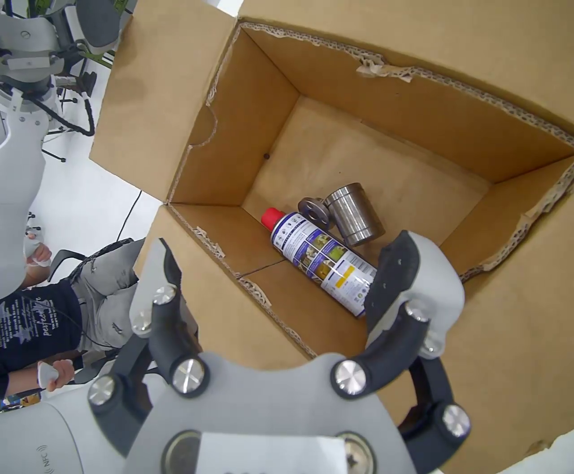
[request] Range to the spray can at pixel [323, 261]? [m] Leave out the unit.
[reply] 0.271
[request] I'd like to know how much farther the surface at [228, 161] is than the metal cylinder at pixel [354, 219] from where the camera is. [m] Leave out the unit.
[reply] 0.051
[request] Quick one: the surface at [64, 163] or the surface at [258, 159], which is farther out from the camera?
[reply] surface at [64, 163]
[request] The spray can at pixel [323, 261] is how far from the surface at [258, 159]? [m] Leave out the unit.
[reply] 0.205
[request] Estimate the distance from the camera to the surface at [337, 185]. [m] Leave out the unit.
[reply] 0.320
[request] how far away is the surface at [486, 147] from the metal cylinder at pixel [354, 219]
[m] Leave out the unit.
[reply] 0.141
[request] How much extra depth does the surface at [267, 329] have over the surface at [438, 269]? [m] Leave out the unit.
[reply] 0.130
[request] The surface at [64, 163] to the surface at [267, 329], how far? [m] Leave out the unit.
[reply] 3.158
